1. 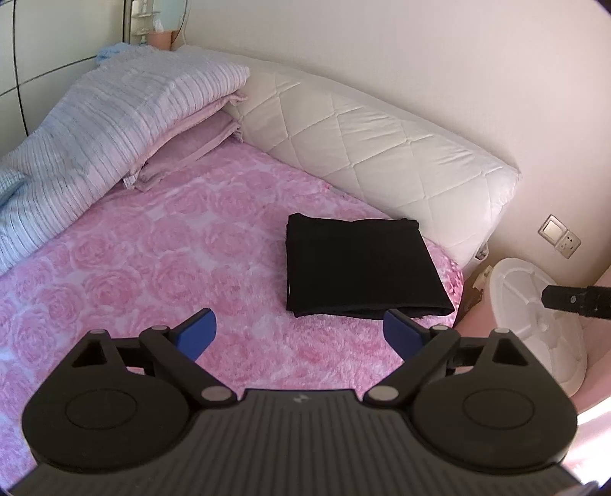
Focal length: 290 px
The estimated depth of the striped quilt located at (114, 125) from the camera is 57.8 centimetres.
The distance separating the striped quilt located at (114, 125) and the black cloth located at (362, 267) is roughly 72.2 centimetres.
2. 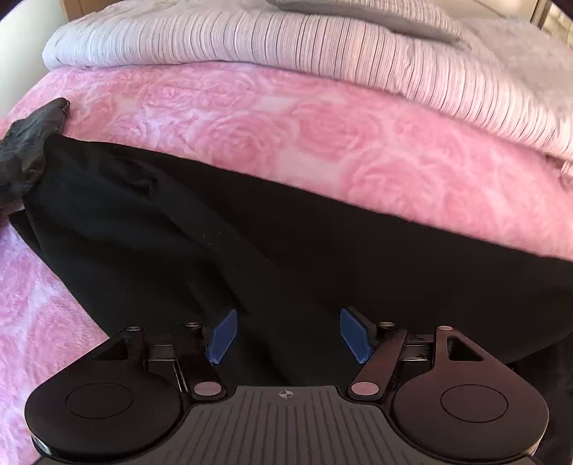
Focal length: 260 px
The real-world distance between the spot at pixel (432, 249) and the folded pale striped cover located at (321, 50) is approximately 34.2 centimetres.
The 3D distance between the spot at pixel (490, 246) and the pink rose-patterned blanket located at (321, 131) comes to 28.0 centimetres.
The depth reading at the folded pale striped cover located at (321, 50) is 32.6 centimetres.
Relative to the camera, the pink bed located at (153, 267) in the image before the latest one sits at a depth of 58.5 centimetres.
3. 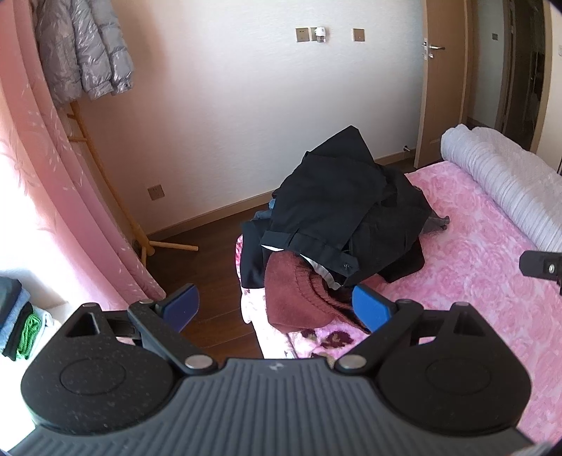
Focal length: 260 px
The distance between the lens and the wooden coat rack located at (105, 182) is 89.1 centimetres.
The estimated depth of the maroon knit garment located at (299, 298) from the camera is 42.9 centimetres.
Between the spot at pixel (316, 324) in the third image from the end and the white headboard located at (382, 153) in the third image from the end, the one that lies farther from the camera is the white headboard located at (382, 153) in the third image from the end.
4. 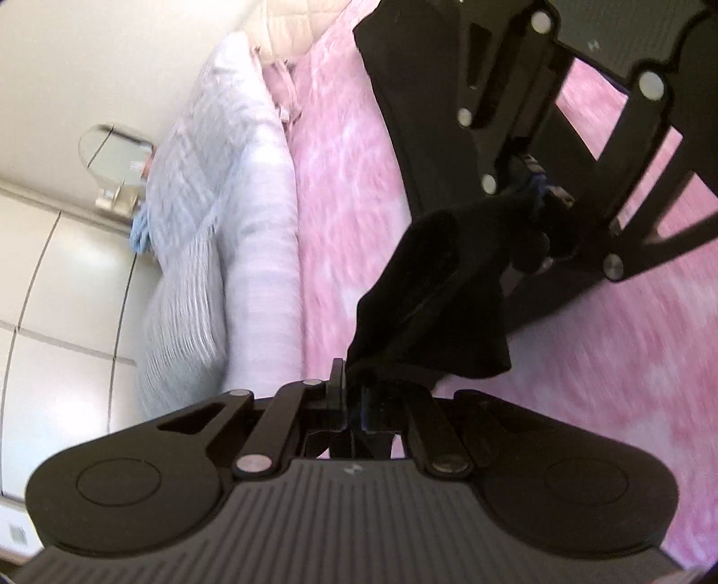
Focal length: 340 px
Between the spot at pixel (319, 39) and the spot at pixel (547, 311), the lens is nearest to the spot at pixel (547, 311).
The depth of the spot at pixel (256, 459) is 6.6 centimetres.
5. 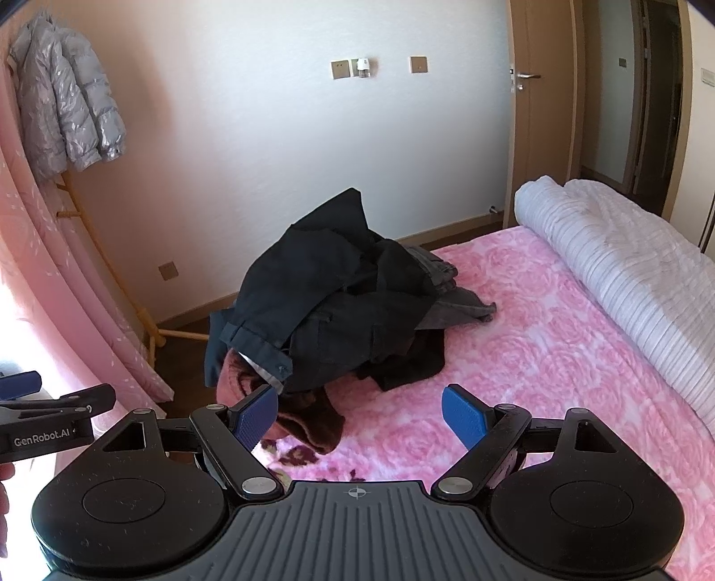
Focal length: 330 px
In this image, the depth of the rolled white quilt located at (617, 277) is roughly 57.8 centimetres.
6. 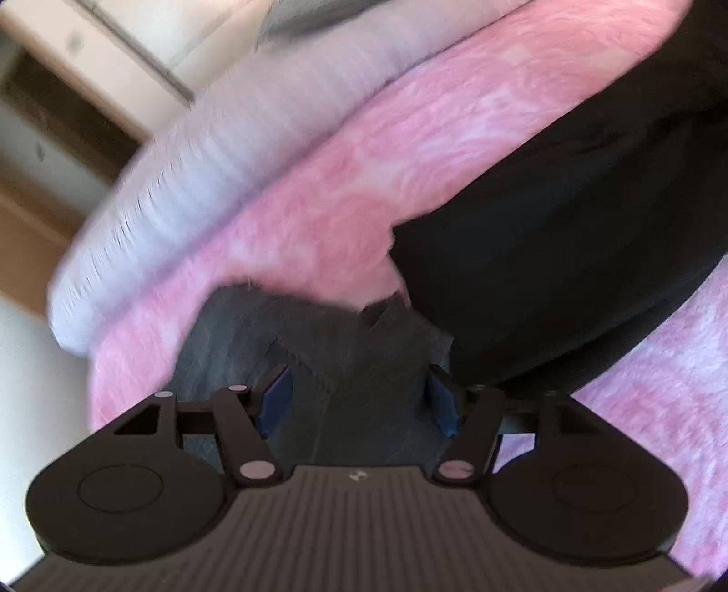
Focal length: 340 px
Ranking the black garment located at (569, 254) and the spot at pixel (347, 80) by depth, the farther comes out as the spot at pixel (347, 80).
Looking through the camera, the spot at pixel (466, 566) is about 3.8 centimetres away.
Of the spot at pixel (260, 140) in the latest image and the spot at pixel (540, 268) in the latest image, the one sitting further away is the spot at pixel (260, 140) in the latest image.
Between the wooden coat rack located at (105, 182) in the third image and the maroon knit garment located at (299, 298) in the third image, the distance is 92.7 centimetres.
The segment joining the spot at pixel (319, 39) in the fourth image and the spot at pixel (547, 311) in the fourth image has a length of 117.9 centimetres.
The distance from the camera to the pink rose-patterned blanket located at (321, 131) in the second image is 32.5 centimetres.
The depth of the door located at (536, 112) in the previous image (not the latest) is 135.1 centimetres.
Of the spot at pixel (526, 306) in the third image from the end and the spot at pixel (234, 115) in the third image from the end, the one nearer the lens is the spot at pixel (526, 306) in the third image from the end.
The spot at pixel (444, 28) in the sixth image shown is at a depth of 33.9 centimetres.
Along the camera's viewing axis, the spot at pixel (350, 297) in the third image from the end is 45.7 centimetres out.
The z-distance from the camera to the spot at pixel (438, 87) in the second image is 31.1 centimetres.
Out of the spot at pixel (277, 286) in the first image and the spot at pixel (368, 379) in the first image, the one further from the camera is the spot at pixel (277, 286) in the first image.
